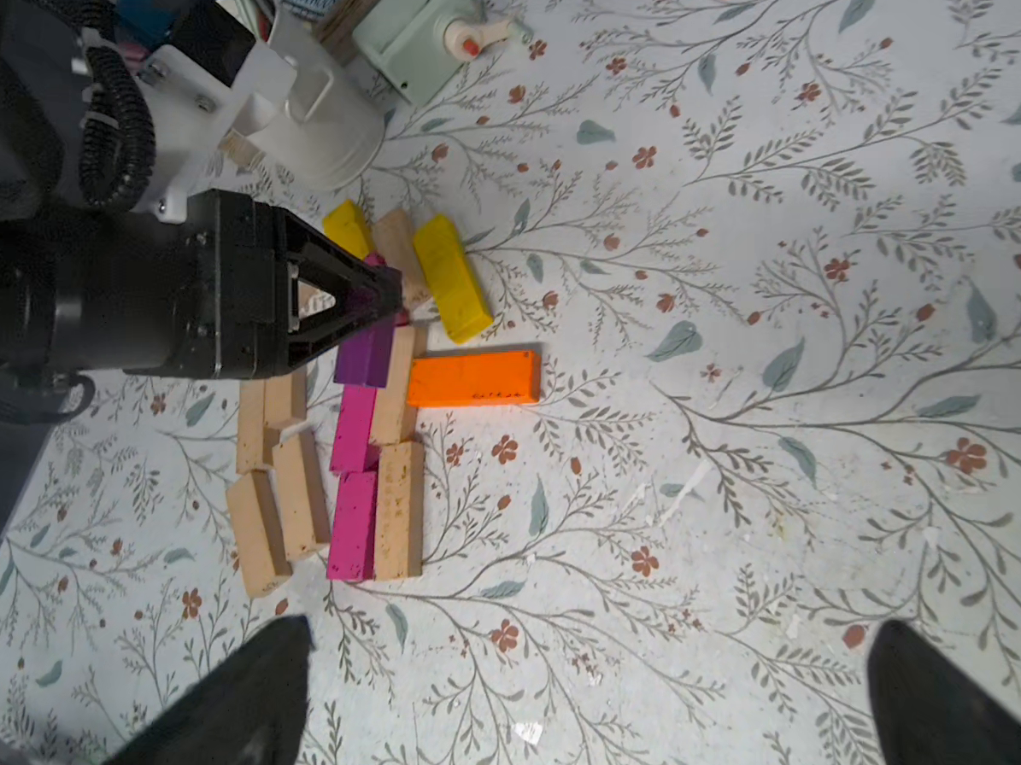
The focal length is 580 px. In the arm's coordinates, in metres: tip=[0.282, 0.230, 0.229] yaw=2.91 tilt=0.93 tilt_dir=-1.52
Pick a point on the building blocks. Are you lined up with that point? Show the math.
Building blocks: pixel (355, 435)
Where the gripper would land, going straight down: (750, 620)
Gap right in the picture ≈ -0.243 m
Gap up in the picture ≈ 0.100 m
Picture right, in the arm's axes = (cos(yaw), sin(yaw)) = (cos(2.91), sin(2.91)) = (-0.973, 0.230)
Picture up, in the arm's axes = (-sin(yaw), cos(yaw)) = (-0.230, -0.973)
Move = gap right × picture right + gap up × picture up = -0.243 × (-0.973, 0.230) + 0.100 × (-0.230, -0.973) = (0.213, -0.153) m
New position = tip + move = (0.282, 0.230) + (0.213, -0.153) = (0.495, 0.077) m
Length of the move = √(0.213² + (-0.153)²) = 0.262 m
Lined up (within 0.02 m)? 0.262 ≥ 0.02, so no
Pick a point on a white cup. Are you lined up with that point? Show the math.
White cup: pixel (320, 124)
Where the gripper would land, going straight down: (750, 620)
Gap right in the picture ≈ -0.273 m
Gap up in the picture ≈ 0.310 m
Picture right, in the arm's axes = (cos(yaw), sin(yaw)) = (cos(2.91), sin(2.91)) = (-0.973, 0.230)
Picture up, in the arm's axes = (-sin(yaw), cos(yaw)) = (-0.230, -0.973)
Move = gap right × picture right + gap up × picture up = -0.273 × (-0.973, 0.230) + 0.310 × (-0.230, -0.973) = (0.194, -0.364) m
New position = tip + move = (0.282, 0.230) + (0.194, -0.364) = (0.476, -0.134) m
Length of the move = √(0.194² + (-0.364)²) = 0.412 m
Lined up (within 0.02 m)? 0.412 ≥ 0.02, so no
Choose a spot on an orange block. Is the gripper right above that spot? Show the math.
Orange block: pixel (474, 380)
Where the gripper would land, going straight down: (750, 620)
Gap right in the picture ≈ -0.155 m
Gap up in the picture ≈ 0.126 m
Picture right, in the arm's axes = (cos(yaw), sin(yaw)) = (cos(2.91), sin(2.91)) = (-0.973, 0.230)
Picture up, in the arm's axes = (-sin(yaw), cos(yaw)) = (-0.230, -0.973)
Move = gap right × picture right + gap up × picture up = -0.155 × (-0.973, 0.230) + 0.126 × (-0.230, -0.973) = (0.122, -0.158) m
New position = tip + move = (0.282, 0.230) + (0.122, -0.158) = (0.404, 0.072) m
Length of the move = √(0.122² + (-0.158)²) = 0.200 m
Lined up (within 0.02 m)? 0.200 ≥ 0.02, so no
